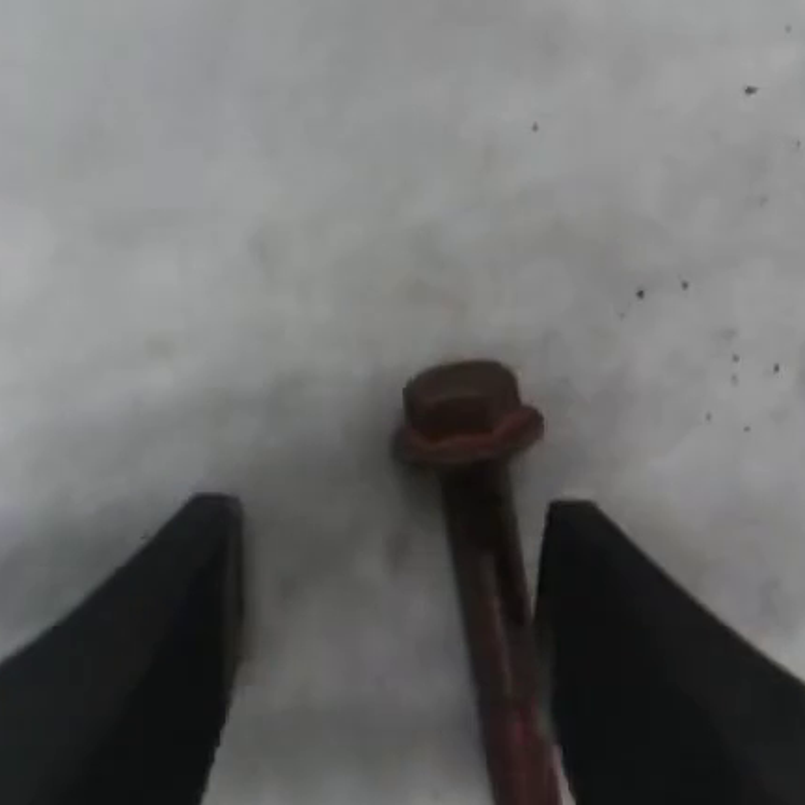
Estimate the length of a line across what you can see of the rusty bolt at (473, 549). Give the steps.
Physical size ≈ 5.9 cm
Opposite edges: (465, 362), (482, 749)
Size in pixels = √((482 - 465)² + (749 - 362)²) = 387 px
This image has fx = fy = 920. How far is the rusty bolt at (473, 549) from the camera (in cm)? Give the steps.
Distance = focal length × physical size / size in pixels = 920 × 5.9 / 387 = 14.0 cm
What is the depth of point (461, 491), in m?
0.127
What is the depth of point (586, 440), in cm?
14.1
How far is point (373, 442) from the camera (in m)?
0.132
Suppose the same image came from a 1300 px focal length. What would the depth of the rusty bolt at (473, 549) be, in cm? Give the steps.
Distance = focal length × physical size / size in pixels = 1300 × 5.9 / 387 = 19.8 cm
